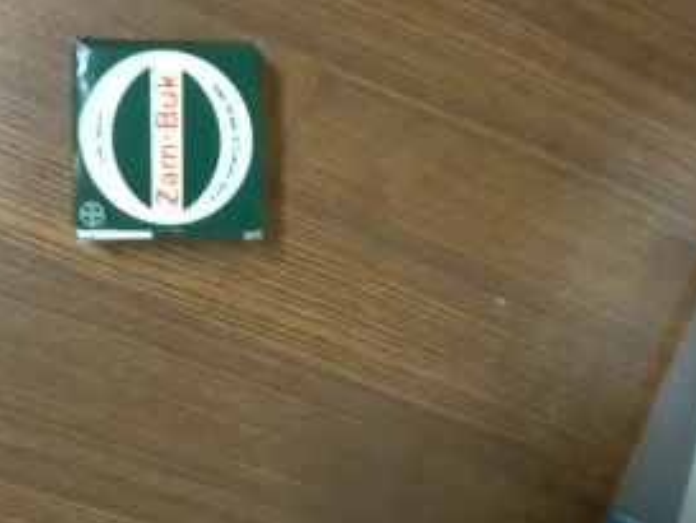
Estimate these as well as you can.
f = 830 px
- Which is the closer of the two, the spot at pixel (x=233, y=141) or the spot at pixel (x=506, y=179)?
- the spot at pixel (x=233, y=141)
- Please tell me the depth of the spot at pixel (x=633, y=42) as seen from the camera.
- about 339 millimeters
- How far does the camera sit from the spot at pixel (x=327, y=383)?
- about 321 millimeters
- I'm wondering how far the spot at pixel (x=633, y=42) is from the spot at pixel (x=233, y=141).
- about 168 millimeters
- Need depth of the spot at pixel (x=416, y=480) from the camera.
- about 330 millimeters
- I need to know: is the spot at pixel (x=54, y=440) over 140 millimeters from the camera? Return a boolean.
- true
- How much is the distance from the spot at pixel (x=506, y=179) to the spot at pixel (x=54, y=440)?
- about 200 millimeters
